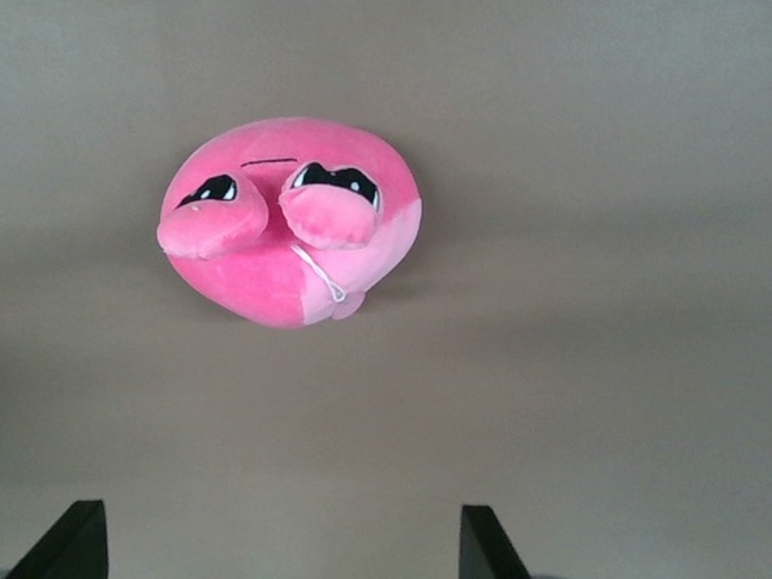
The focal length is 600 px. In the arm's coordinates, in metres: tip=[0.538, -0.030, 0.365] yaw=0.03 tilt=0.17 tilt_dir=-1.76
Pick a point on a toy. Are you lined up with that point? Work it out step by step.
Toy: at (287, 220)
Where the gripper would land: (321, 295)
Offset right in the picture ≈ -0.015 m
Offset up in the picture ≈ 0.054 m
Picture right, in the arm's axes = (cos(yaw), sin(yaw)) = (cos(0.03), sin(0.03)) = (1.000, 0.030)
Picture up, in the arm's axes = (-sin(yaw), cos(yaw)) = (-0.030, 1.000)
Move = offset right × picture right + offset up × picture up = -0.015 × (1.000, 0.030) + 0.054 × (-0.030, 1.000) = (-0.017, 0.054) m
Goal = tip + move = (0.538, -0.030) + (-0.017, 0.054) = (0.521, 0.024) m
Distance to move = √((-0.017)² + 0.054²) = 0.057 m
Lined up (within 0.02 m)? 0.057 ≥ 0.02, so no
